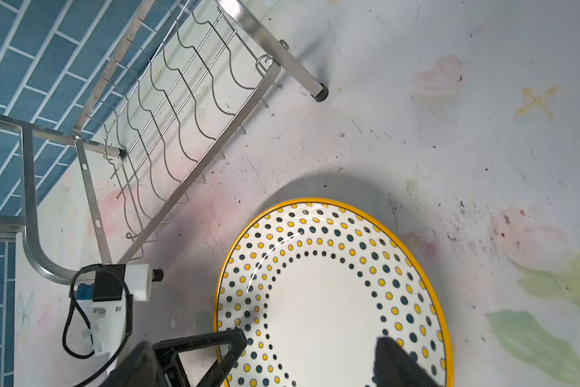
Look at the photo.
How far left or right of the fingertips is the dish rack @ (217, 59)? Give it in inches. left by 2.4
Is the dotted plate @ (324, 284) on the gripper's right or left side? right
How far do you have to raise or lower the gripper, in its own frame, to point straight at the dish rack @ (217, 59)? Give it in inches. up by 2.0
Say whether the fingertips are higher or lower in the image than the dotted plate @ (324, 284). lower
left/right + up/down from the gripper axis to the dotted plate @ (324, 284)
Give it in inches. right by 2.4, then down by 4.4
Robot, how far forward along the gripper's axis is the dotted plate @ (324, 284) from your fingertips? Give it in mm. 143
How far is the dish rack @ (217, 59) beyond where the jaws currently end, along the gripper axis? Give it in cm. 39.0
